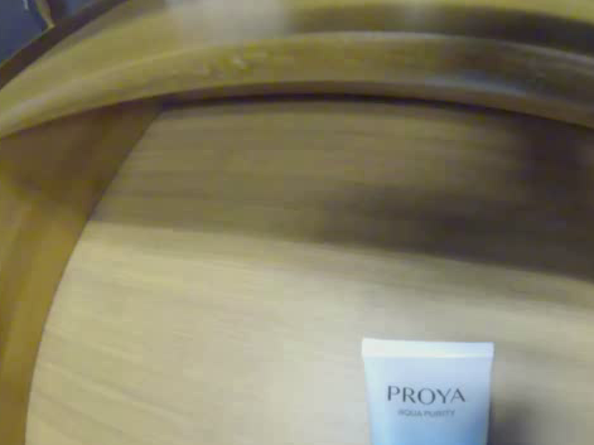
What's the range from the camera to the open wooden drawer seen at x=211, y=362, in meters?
approx. 0.16 m
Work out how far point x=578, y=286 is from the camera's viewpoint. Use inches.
approx. 5 in
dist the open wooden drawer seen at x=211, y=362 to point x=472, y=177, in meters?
approx. 0.15 m
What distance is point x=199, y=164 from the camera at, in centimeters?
approx. 23 cm
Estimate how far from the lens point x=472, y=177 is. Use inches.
approx. 7 in
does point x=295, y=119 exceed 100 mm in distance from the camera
yes
